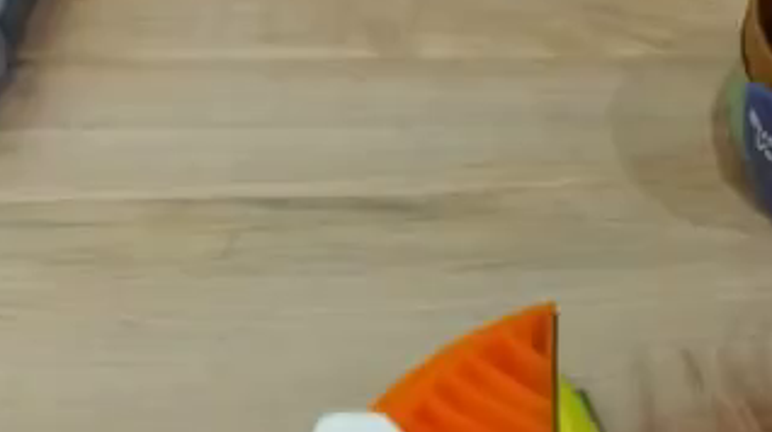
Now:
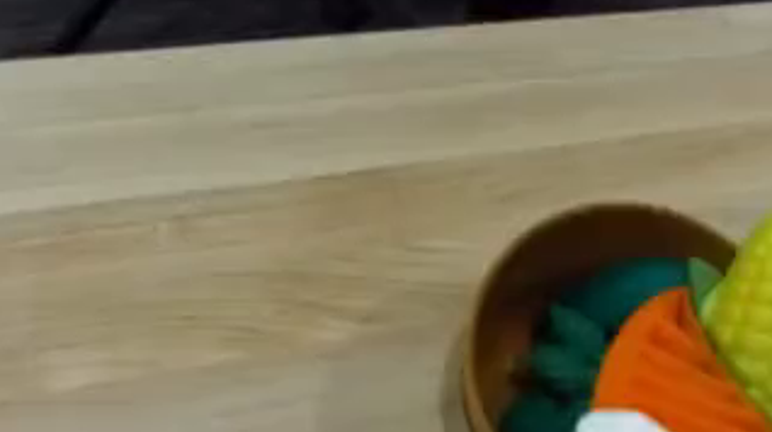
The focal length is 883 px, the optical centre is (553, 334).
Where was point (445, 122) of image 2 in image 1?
out of view
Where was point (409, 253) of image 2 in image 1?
[702, 5]
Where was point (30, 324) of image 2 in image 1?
[408, 13]
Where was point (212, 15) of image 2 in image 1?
out of view
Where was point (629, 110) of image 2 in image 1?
out of view
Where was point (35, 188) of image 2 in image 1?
out of view
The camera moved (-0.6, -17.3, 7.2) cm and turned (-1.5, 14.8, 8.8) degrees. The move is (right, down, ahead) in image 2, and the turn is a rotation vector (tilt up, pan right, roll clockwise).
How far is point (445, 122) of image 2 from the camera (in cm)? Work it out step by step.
Same point in image 1: out of view, so can't triangulate
Depth ≈ 50.9 cm
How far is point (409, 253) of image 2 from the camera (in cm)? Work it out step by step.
Same point in image 1: (702, 5)
Lens distortion: small
Without the rotation = (702, 5) rotated by (1.5, -14.8, -8.8) degrees = (419, -22)
Parallax in y = -22 − 253 = -275 px
Pixels from centre = -22 − 334 = -356 px
Depth = (focal length × move down − pixels from centre × move ahead) ÷ parallax = (883 × (-17.3) − (-356) × 7.2) ÷ (-275) = (-15275.9 − (-2563.2)) ÷ (-275) = -12712.7 ÷ (-275) = 46.2 cm
